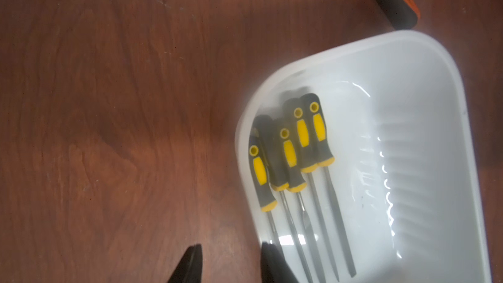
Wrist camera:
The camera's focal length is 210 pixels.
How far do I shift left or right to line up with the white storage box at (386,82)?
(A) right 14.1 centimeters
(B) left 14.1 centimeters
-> A
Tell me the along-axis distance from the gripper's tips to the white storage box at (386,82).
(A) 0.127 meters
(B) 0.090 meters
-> A
